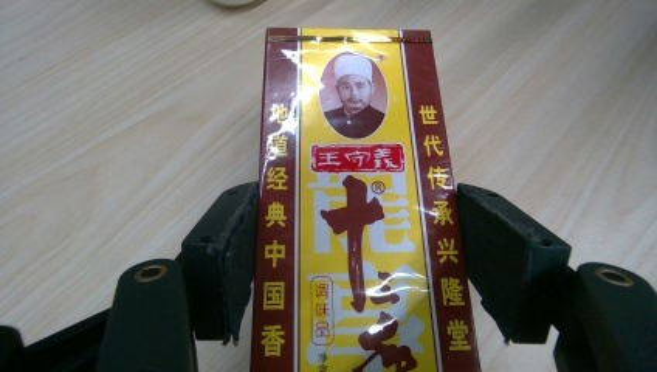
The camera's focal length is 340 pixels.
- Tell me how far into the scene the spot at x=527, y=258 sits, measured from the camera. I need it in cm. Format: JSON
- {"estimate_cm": 6.5}
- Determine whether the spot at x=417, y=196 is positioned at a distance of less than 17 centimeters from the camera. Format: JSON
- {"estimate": true}
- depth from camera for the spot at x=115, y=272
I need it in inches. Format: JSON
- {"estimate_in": 5.4}
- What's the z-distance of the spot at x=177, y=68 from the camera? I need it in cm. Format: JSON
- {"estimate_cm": 18.1}
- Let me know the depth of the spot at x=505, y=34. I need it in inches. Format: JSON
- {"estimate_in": 7.4}
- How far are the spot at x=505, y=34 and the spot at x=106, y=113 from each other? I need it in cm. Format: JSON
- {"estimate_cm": 21.9}
